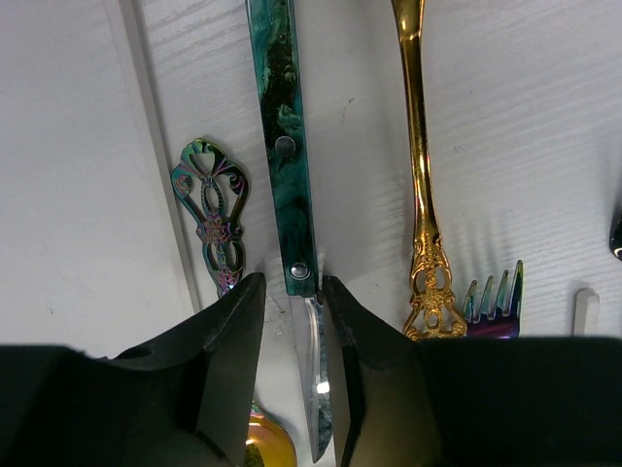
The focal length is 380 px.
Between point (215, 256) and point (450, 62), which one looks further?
point (215, 256)

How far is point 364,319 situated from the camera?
0.317ft

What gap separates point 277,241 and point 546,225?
96 mm

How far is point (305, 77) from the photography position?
0.364ft

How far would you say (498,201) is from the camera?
12.9 centimetres

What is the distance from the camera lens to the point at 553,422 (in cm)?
3.0

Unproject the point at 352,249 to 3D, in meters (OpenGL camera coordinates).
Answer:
(0.016, -0.004, -0.140)

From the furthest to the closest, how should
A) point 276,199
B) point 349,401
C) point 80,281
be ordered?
point 80,281 > point 276,199 > point 349,401

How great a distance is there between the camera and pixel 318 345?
6.51 inches

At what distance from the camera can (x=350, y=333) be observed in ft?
0.288

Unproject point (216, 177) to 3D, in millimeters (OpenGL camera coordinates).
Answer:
(-30, 21, -126)

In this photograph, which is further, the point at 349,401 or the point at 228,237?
the point at 228,237

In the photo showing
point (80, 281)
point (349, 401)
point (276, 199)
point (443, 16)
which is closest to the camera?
point (349, 401)

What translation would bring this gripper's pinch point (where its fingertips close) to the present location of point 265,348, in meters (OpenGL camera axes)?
(-0.013, -0.031, -0.019)

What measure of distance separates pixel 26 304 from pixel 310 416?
139 millimetres

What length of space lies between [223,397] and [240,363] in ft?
0.068

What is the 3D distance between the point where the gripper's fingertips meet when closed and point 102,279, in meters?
0.077

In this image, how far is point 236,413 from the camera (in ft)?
0.332

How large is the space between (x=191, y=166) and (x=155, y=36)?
0.126ft

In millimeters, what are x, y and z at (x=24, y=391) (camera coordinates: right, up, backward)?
(-24, -13, -31)

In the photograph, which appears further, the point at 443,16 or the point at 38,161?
the point at 38,161

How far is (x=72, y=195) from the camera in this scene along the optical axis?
0.133 meters

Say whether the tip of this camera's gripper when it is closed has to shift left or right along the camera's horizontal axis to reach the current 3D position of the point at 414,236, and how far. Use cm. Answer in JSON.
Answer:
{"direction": "right", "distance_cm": 4.3}

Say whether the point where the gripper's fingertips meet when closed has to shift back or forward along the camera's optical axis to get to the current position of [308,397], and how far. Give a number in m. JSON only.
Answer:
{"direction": "forward", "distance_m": 0.034}

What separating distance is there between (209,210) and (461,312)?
10.5cm

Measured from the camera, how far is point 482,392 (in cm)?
3.2

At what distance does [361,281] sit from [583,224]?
3.20 inches
